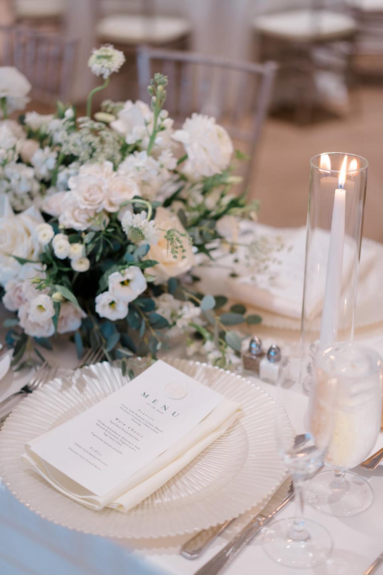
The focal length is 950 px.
How far away from the viewer does the glass foot at (295, 547) sit?
[a] 54cm [b] 189cm [c] 101cm [d] 356cm
[c]
Depth to the white folded napkin at (149, 471), please.
[a] 106cm [b] 226cm [c] 24cm [d] 50cm
[a]
Depth comparison between the wine glass at (300, 466) and the menu card at (126, 429): which is farther?
[a] the menu card [b] the wine glass
[a]
how far the white candle at (334, 266) from the white folded napkin at (149, 471)
[a] 19cm [b] 32cm [c] 54cm
[b]
i need the depth for the white candle at (334, 266)
[a] 65cm [b] 112cm
[b]
Depth reading at the glass hurricane cylinder at (331, 252)?
[a] 24cm [b] 112cm [c] 52cm [d] 240cm
[b]
Can you estimate how far the glass hurricane cylinder at (331, 252) is from the point at (130, 472)?
[a] 57cm [b] 34cm [c] 97cm [d] 162cm
[b]
